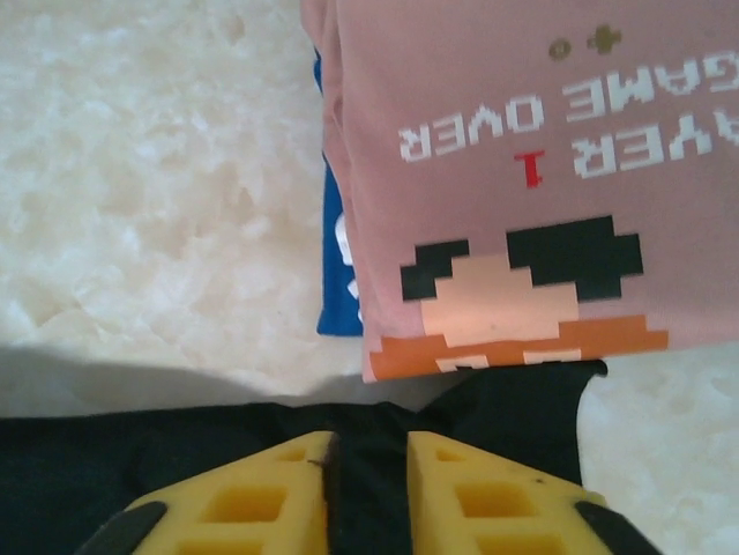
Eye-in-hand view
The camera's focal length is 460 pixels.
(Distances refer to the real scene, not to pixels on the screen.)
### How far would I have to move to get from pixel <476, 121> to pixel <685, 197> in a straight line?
7.4 cm.

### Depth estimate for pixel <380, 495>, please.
21.7 cm.

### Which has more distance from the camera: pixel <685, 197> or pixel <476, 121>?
Pixel <476, 121>.

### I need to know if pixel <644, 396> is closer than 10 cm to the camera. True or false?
False.

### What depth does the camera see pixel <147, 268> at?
27.0 cm.

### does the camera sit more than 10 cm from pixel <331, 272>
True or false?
True.

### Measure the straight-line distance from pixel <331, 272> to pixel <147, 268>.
12.1 cm.

